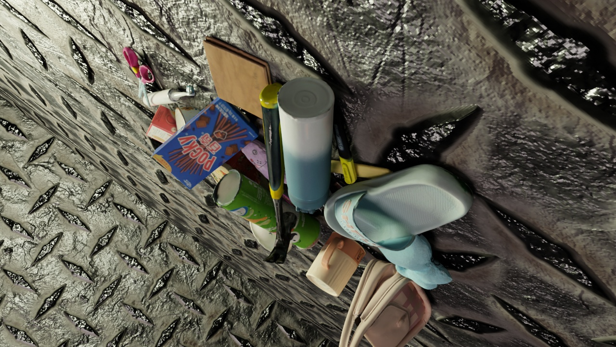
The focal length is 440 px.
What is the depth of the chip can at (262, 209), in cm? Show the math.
Edge pixels: (218, 183), (319, 237)
Real size across the line of sight ≈ 21.6 cm
Size in the image = √((319 - 218)² + (237 - 183)²) = 115 px
Distance = focal length × real size / size in the image = 440 × 21.6 / 115 = 82.6 cm
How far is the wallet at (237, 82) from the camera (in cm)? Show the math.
Edge pixels: (204, 50), (271, 83)
Real size across the line of sight ≈ 10.1 cm
Size in the image = √((271 - 204)² + (83 - 50)²) = 75 px
Distance = focal length × real size / size in the image = 440 × 10.1 / 75 = 59.3 cm
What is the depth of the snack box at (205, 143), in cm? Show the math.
Edge pixels: (168, 171), (241, 112)
Real size across the line of sight ≈ 15.0 cm
Size in the image = √((241 - 168)² + (171 - 112)²) = 94 px
Distance = focal length × real size / size in the image = 440 × 15.0 / 94 = 70.2 cm
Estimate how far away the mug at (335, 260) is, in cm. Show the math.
Edge pixels: (352, 239), (320, 289)
Real size across the line of sight ≈ 11.8 cm
Size in the image = √((352 - 320)² + (289 - 239)²) = 59 px
Distance = focal length × real size / size in the image = 440 × 11.8 / 59 = 88.0 cm
